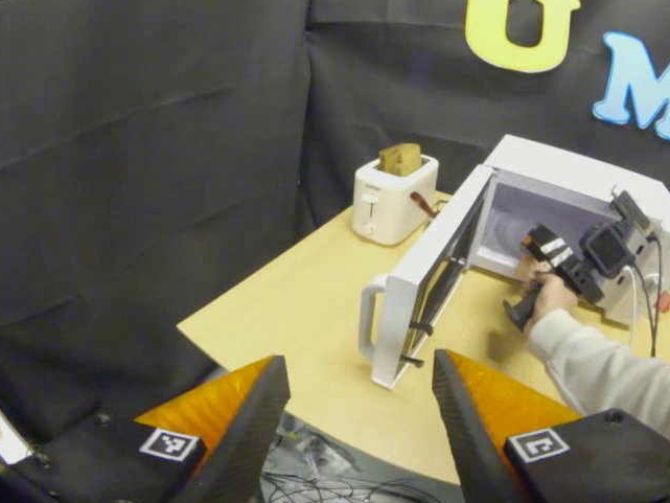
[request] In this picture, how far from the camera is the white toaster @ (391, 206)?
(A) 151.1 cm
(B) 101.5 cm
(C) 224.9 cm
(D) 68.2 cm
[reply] D
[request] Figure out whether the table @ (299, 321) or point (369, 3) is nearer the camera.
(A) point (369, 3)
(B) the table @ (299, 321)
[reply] B
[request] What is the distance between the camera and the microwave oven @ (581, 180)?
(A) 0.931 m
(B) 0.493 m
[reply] B
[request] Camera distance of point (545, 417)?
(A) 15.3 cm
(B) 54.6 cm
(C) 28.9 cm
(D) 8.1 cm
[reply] D
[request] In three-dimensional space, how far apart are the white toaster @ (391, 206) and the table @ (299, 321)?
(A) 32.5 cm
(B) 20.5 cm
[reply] A
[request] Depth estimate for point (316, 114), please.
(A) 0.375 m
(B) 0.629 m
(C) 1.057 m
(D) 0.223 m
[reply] C
